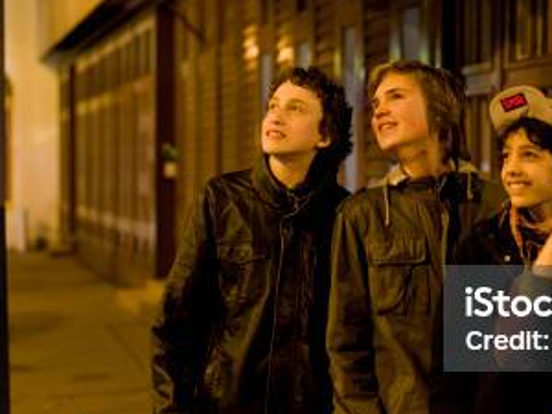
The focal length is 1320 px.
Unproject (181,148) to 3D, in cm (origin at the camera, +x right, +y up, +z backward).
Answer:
(-121, 75, -1692)

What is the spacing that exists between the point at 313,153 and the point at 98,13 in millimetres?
17568

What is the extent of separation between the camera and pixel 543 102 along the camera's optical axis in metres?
3.39

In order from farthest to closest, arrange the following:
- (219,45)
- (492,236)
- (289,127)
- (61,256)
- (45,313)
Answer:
(61,256)
(45,313)
(219,45)
(289,127)
(492,236)

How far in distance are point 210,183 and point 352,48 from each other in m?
6.13

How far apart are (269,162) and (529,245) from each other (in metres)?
1.10

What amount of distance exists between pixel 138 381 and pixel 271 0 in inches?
154

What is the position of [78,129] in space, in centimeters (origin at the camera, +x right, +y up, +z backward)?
(-414, 162, -2784)

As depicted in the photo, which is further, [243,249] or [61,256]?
[61,256]

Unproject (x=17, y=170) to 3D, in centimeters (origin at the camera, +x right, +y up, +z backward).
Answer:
(-667, 95, -3437)

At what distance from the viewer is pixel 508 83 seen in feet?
24.9

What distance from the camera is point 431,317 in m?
3.53

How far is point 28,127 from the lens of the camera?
3368 centimetres

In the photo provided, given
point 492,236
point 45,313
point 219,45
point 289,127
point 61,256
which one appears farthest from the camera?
point 61,256

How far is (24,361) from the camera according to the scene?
12842 mm

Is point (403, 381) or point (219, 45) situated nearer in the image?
point (403, 381)

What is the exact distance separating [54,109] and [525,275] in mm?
29879

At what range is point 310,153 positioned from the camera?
13.7 feet

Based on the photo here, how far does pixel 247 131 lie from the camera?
13.3 m

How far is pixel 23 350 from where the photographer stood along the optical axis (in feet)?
44.8

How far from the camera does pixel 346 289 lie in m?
3.63

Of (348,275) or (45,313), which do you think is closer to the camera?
(348,275)

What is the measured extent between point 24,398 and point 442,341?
761 cm
